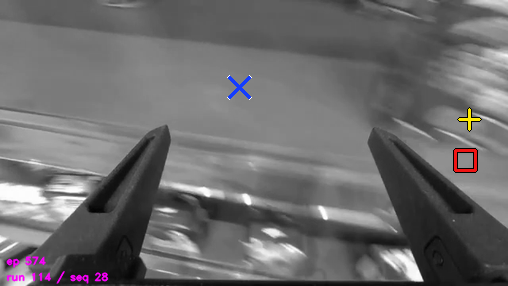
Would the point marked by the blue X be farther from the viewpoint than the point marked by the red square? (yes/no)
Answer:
yes
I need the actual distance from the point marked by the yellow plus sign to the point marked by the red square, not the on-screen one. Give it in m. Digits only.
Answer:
0.029
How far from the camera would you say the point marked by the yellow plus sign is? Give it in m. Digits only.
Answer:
0.179
